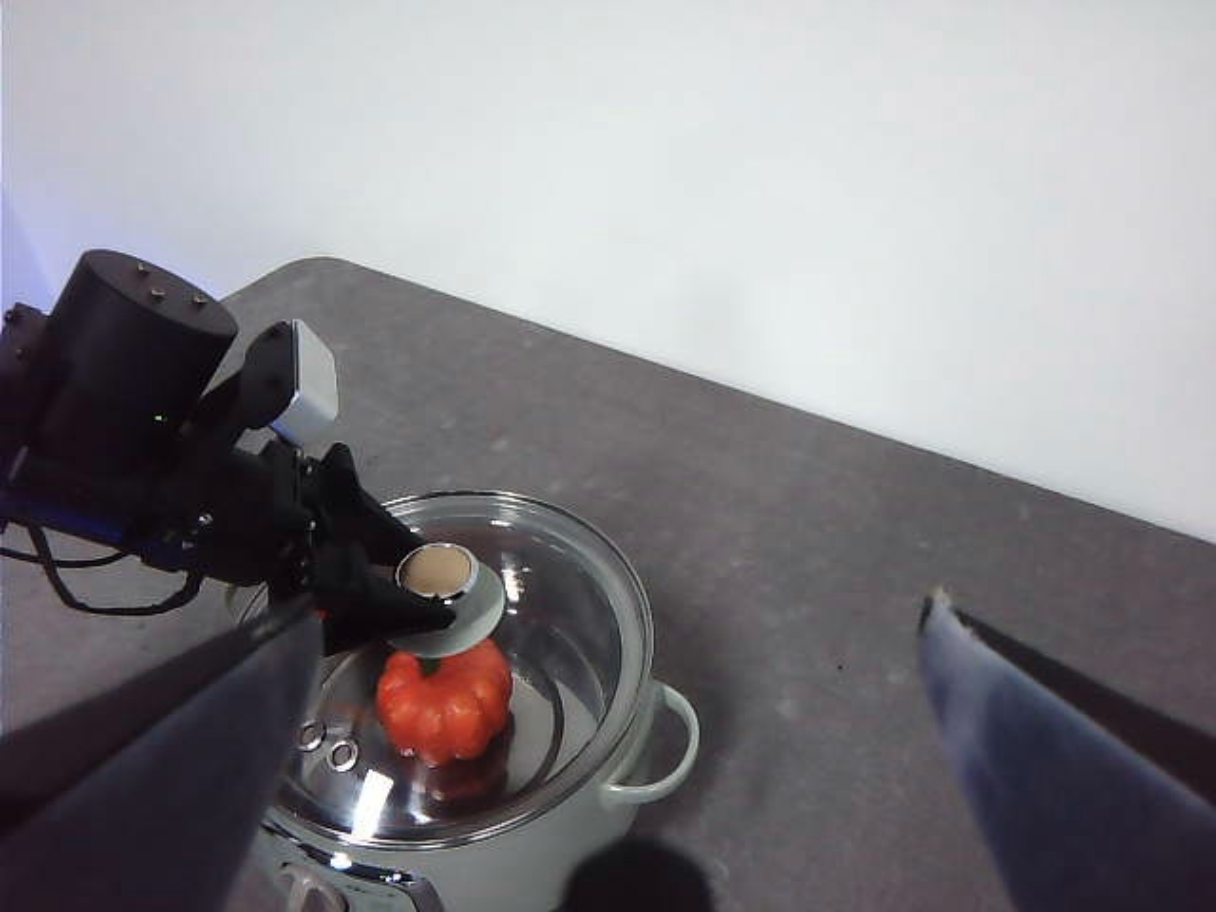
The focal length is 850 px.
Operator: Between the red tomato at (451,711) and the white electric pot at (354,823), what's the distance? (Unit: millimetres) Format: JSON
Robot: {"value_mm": 91}
